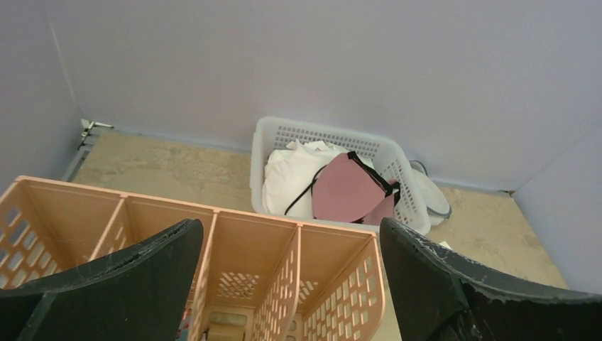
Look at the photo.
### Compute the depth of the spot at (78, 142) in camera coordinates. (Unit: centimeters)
62.3 centimeters

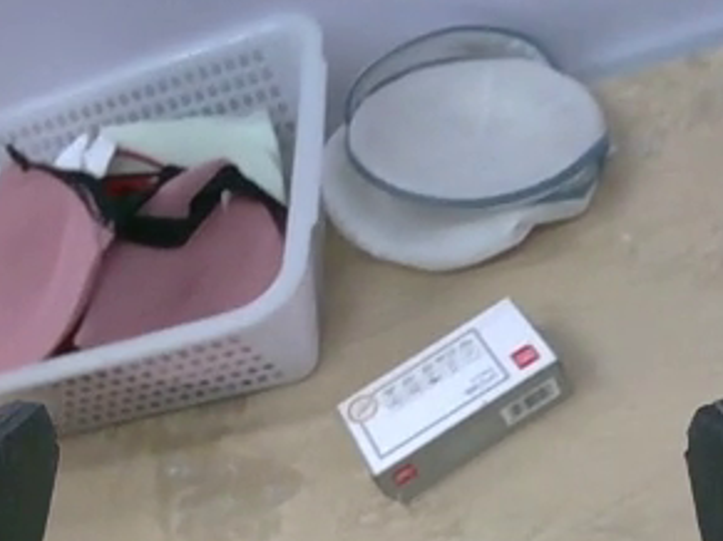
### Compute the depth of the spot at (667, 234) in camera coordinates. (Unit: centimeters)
61.0 centimeters

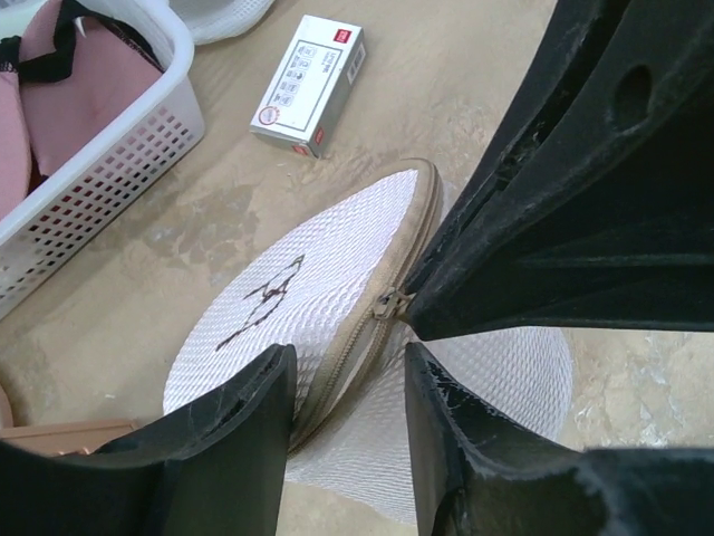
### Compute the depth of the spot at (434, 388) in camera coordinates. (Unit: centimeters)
10.1 centimeters

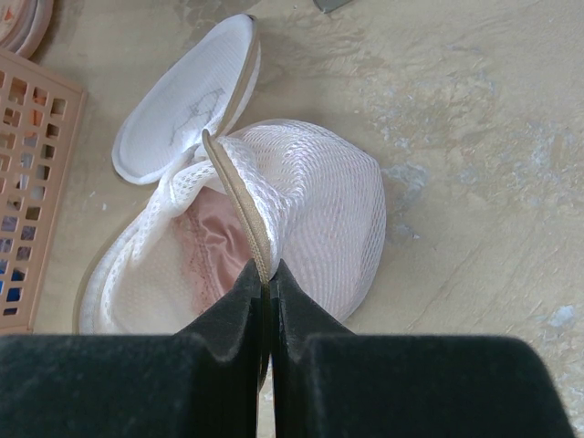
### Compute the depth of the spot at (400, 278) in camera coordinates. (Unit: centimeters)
27.4 centimeters

